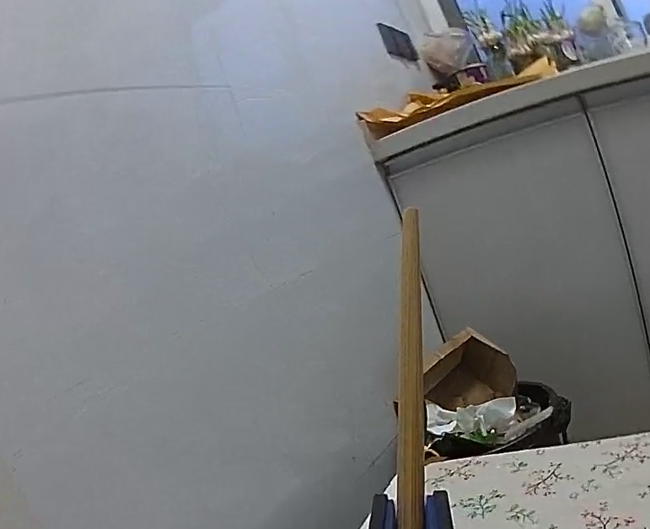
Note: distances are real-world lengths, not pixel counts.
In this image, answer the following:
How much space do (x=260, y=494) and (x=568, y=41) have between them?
1384mm

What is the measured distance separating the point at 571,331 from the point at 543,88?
1.466 feet

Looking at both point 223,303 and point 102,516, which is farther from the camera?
point 223,303

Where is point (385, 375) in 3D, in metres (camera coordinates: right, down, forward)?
(0.099, 0.182, 0.834)

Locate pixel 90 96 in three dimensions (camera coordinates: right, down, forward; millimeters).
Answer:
(-269, -202, 532)

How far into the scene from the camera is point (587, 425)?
88.3 cm

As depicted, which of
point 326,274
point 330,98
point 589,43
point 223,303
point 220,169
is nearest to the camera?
point 223,303

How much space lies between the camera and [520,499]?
1.503 ft

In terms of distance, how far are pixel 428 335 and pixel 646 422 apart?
46.4cm

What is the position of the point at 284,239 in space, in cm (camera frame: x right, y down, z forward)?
(-5.7, -3.7, 73.6)

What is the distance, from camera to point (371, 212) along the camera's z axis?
94.3 centimetres

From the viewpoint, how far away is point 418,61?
4.496 feet

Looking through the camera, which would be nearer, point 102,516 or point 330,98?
point 102,516

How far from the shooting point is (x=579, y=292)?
0.852 m

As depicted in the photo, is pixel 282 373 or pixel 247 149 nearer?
pixel 282 373

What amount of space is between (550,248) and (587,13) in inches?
34.08

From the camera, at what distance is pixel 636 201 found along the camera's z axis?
0.766 meters

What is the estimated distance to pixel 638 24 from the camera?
1.181m

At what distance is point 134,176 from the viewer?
0.559m

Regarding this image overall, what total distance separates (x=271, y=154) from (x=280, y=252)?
6.05 inches

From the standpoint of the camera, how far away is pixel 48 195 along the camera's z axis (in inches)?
18.40

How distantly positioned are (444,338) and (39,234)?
31.33 inches

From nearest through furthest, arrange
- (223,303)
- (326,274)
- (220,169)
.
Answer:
(223,303) < (220,169) < (326,274)
